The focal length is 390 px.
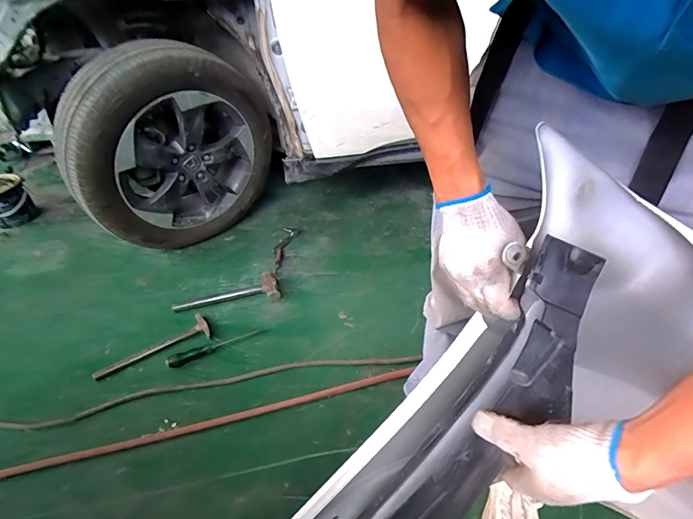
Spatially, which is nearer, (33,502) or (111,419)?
(33,502)

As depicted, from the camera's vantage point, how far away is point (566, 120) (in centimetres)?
42.4

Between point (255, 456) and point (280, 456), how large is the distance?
0.057 meters

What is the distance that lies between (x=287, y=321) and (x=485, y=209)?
83.5cm

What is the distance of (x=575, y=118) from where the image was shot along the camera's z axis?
1.375 feet

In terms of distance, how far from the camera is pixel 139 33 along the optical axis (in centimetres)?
105.6

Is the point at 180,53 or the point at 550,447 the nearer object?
the point at 550,447

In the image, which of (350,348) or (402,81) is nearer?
(402,81)

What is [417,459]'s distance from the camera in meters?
0.527

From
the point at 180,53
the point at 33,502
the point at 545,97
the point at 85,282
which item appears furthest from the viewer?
the point at 85,282

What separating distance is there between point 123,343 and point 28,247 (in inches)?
22.07

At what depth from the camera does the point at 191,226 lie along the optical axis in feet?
4.372

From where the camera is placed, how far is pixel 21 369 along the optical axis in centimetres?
95.7

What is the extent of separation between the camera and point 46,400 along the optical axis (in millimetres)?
904

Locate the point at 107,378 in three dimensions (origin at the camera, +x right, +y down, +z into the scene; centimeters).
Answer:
(-59.3, 29.7, 95.6)

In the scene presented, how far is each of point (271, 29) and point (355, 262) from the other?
2.477ft

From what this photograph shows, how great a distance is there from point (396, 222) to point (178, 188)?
31.40 inches

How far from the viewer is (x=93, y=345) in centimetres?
101.5

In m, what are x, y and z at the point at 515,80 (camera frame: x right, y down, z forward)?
(0.192, -0.204, 0.438)

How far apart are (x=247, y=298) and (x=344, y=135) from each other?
1.986 ft

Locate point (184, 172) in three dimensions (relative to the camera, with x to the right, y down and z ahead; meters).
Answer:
(-0.513, -0.278, 1.222)

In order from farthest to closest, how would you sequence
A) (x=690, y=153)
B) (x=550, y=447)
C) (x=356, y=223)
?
(x=356, y=223) → (x=690, y=153) → (x=550, y=447)

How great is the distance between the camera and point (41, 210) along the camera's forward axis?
139.4 cm
